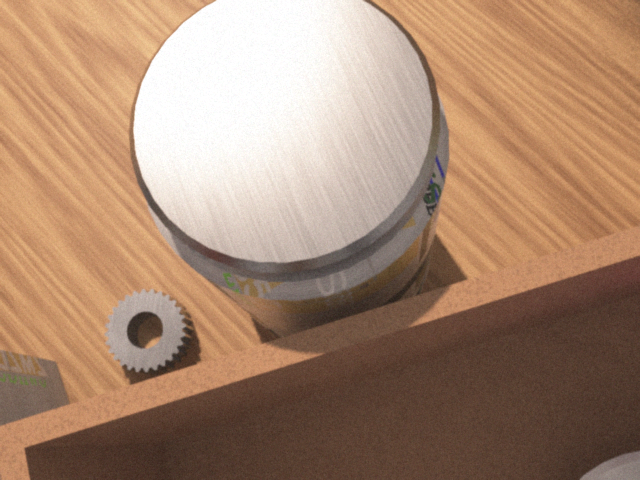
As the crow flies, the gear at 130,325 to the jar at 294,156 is 15.8 centimetres.
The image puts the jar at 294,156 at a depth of 17.8 centimetres.
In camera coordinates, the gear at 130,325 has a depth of 30.8 centimetres.
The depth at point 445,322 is 19.9 centimetres.
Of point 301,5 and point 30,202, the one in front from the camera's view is point 301,5.
